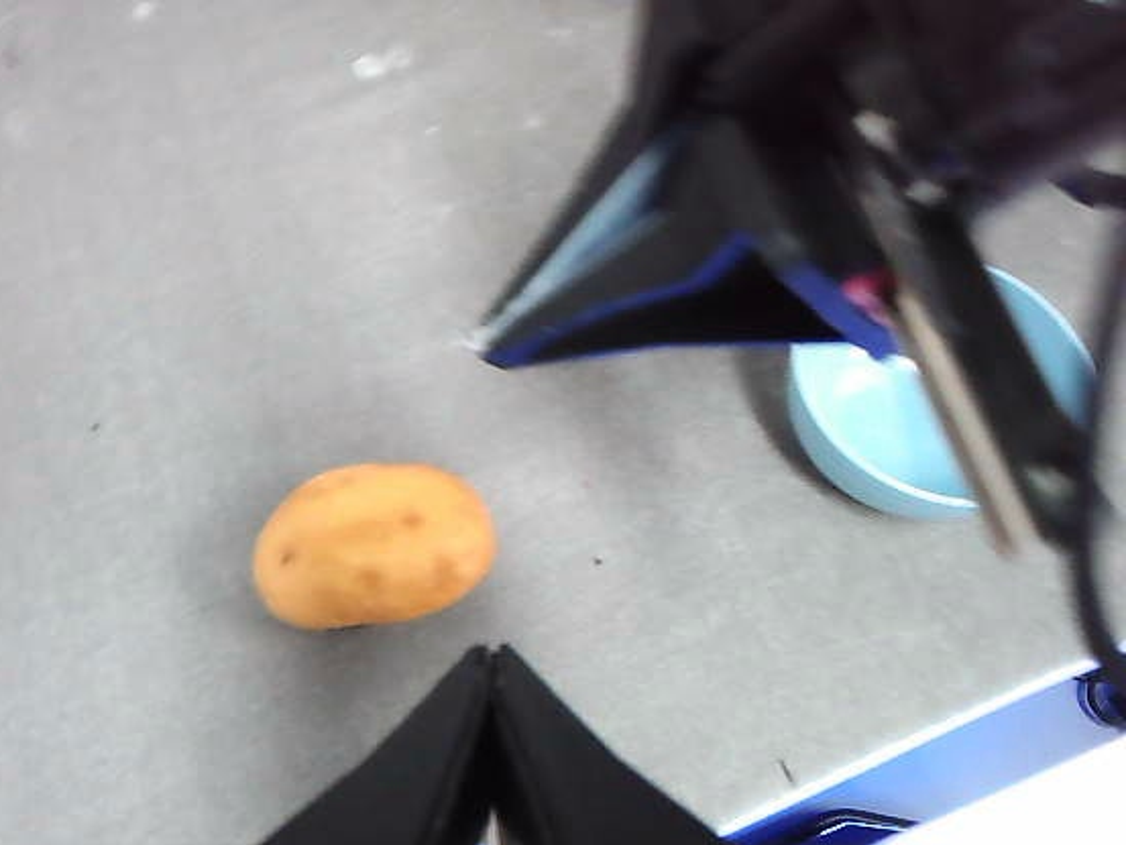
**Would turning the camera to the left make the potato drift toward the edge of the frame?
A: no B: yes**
A

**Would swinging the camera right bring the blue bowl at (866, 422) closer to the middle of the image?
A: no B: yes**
B

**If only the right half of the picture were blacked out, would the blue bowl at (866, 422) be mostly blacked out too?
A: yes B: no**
A

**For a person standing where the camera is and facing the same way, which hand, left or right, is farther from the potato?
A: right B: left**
A

